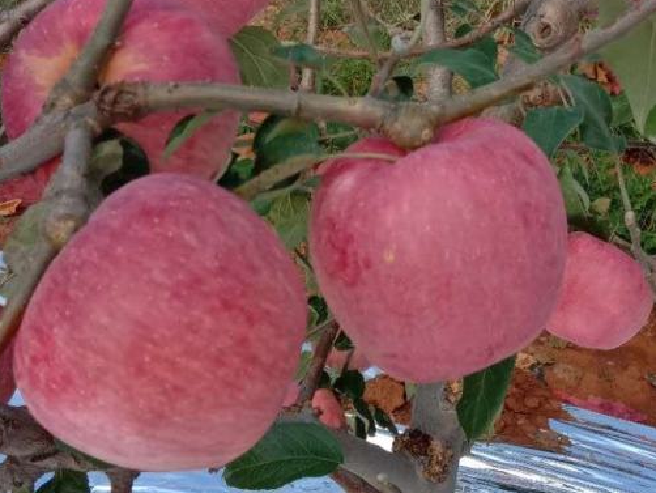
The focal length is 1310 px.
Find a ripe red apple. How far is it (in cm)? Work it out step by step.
Position in the image: (162, 327)
Edge pixels: (76, 447), (248, 208)
Span in the image = sqrt((248 - 76)**2 + (447 - 208)**2) = 294 px
Actual span ~ 8.8 cm
Depth = focal length * actual span / span in the image = 1310 * 8.8 / 294 = 39.2 cm
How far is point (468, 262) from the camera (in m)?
0.42
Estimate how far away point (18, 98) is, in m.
0.45
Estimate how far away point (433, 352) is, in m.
0.44
